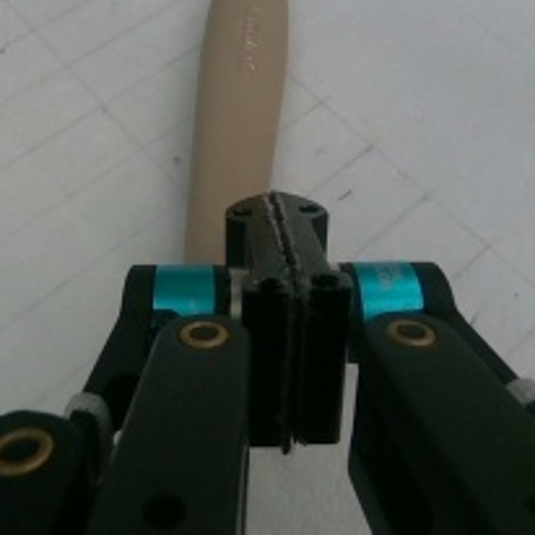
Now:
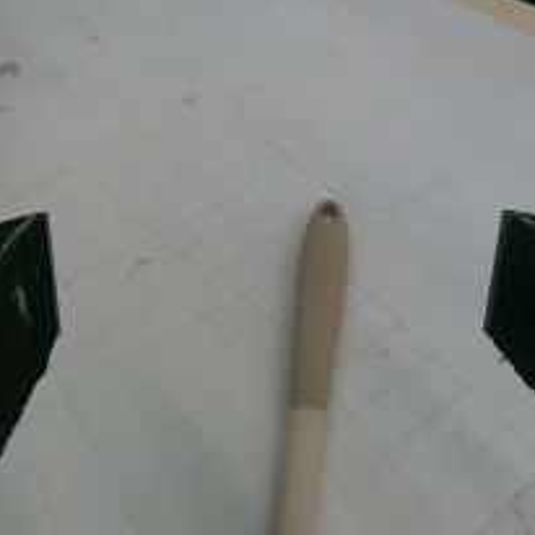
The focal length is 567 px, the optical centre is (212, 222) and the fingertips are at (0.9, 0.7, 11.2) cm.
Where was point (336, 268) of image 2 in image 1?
[267, 52]
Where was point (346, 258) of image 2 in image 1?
[284, 40]
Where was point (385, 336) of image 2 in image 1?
[348, 166]
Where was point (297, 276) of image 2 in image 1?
[198, 71]
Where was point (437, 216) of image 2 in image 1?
out of view
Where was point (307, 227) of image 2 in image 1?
out of view
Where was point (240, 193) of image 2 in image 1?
out of view
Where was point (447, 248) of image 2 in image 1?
[448, 19]
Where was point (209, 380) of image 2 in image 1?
[38, 260]
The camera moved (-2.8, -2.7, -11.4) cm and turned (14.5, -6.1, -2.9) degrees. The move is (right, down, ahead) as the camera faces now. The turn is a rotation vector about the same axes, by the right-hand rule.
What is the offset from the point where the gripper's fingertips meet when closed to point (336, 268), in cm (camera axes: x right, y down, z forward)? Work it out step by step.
Same point in image 1: (267, 52)
Lens distortion: small
Without the rotation = (267, 52) rotated by (-14.5, 6.1, 2.9) degrees = (330, 203)
Shift in y = 203 - 268 = -65 px
Pixels from centre = 203 - 222 = -19 px
Depth = (focal length × move down - pixels from centre × move ahead) / shift = (567 × (-2.7) - (-19) × (-11.4)) / (-65) = (-1530.9 - 216.6) / (-65) = -1747.5 / (-65) = 26.9 cm
Right of the camera = (x - centre x) × depth / focal length = (336 - 212) × 26.9 / 567 = 5.9 cm
Down from the camera = (y - centre y) × depth / focal length = (268 - 222) × 26.9 / 567 = 2.2 cm
From the fingertips = (right, down, depth) - fingertips = (5.9, 2.2, 26.9) - (0.9, 0.7, 11.2) = (5.0, 1.5, 15.7) cm
Between the fingers? no
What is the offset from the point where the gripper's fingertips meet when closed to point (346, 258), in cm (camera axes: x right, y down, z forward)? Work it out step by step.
Same point in image 1: (284, 40)
Lens distortion: small
Without the rotation = (284, 40) rotated by (-14.5, 6.1, 2.9) degrees = (347, 193)
Shift in y = 193 - 258 = -65 px
Pixels from centre = 193 - 222 = -29 px
Depth = (focal length × move down - pixels from centre × move ahead) / shift = (567 × (-2.7) - (-29) × (-11.4)) / (-65) = (-1530.9 - 330.6) / (-65) = -1861.5 / (-65) = 28.6 cm
Right of the camera = (x - centre x) × depth / focal length = (346 - 212) × 28.6 / 567 = 6.8 cm
Down from the camera = (y - centre y) × depth / focal length = (258 - 222) × 28.6 / 567 = 1.8 cm
From the fingertips = (right, down, depth) - fingertips = (6.8, 1.8, 28.6) - (0.9, 0.7, 11.2) = (5.9, 1.1, 17.4) cm
Between the fingers? no
